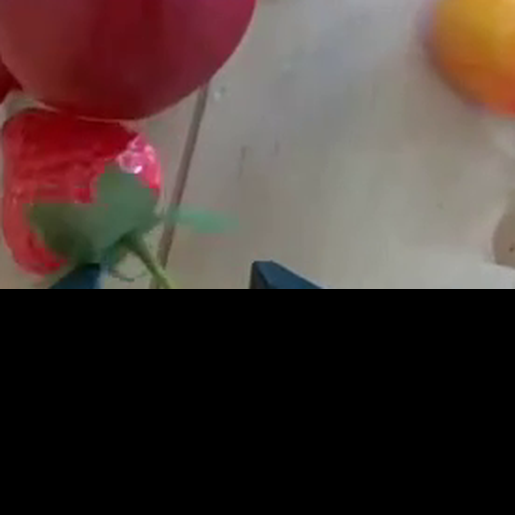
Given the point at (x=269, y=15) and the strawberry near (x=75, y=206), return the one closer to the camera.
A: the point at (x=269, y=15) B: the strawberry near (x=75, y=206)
B
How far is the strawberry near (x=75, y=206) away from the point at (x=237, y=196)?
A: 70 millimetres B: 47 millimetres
B
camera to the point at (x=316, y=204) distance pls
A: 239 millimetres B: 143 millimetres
B
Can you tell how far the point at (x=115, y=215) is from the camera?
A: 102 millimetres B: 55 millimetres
A
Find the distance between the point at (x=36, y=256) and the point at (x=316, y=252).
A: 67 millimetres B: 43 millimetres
A
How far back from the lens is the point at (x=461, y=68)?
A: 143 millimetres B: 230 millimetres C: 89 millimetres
A
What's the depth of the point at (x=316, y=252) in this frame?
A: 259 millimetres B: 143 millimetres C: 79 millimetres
B
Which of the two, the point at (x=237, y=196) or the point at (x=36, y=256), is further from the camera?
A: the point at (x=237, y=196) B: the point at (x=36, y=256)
A
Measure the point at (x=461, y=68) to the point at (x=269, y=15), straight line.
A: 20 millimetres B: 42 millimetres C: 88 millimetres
B
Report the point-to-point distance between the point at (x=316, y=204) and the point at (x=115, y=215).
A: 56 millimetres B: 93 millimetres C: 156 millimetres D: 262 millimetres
A
